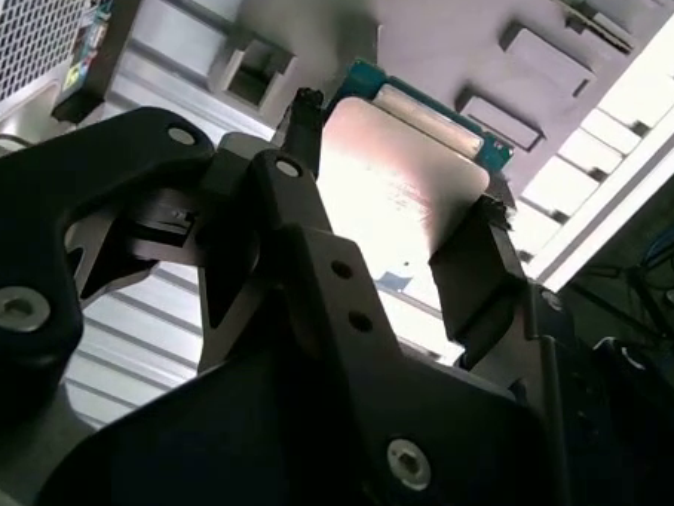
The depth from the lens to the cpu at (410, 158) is 13.8 centimetres.
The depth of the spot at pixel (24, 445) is 6.2 centimetres.
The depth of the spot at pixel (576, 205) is 41.2 centimetres.
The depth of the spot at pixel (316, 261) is 8.5 centimetres.
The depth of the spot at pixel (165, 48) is 36.2 centimetres.
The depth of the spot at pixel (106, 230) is 9.3 centimetres.
